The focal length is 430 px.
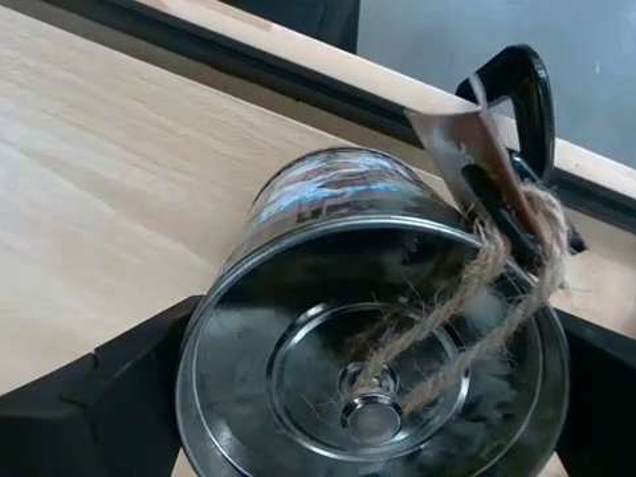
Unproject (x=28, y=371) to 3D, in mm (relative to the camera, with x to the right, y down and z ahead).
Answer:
(-124, 57, 184)

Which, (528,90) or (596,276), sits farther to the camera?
(596,276)

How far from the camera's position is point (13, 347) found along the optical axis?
7.22 inches

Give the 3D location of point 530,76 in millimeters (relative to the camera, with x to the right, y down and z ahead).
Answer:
(135, -103, 268)

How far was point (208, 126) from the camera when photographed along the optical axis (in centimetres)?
17.4

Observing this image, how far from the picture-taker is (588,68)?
1.11 metres

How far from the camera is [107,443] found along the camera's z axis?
0.207 feet

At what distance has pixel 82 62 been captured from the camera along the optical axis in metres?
0.17

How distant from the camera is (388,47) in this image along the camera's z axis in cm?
109.6

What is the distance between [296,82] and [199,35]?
7.3cm

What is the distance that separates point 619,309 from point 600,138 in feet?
3.28

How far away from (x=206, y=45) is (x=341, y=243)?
0.870 feet

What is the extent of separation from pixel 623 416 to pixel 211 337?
72mm

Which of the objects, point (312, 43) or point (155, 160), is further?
point (312, 43)

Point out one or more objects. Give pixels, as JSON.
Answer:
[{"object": "paper tag", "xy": [449, 139]}]

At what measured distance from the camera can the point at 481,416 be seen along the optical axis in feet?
0.29

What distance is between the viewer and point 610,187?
29.7 centimetres

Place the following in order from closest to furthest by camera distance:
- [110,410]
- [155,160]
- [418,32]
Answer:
[110,410] < [155,160] < [418,32]
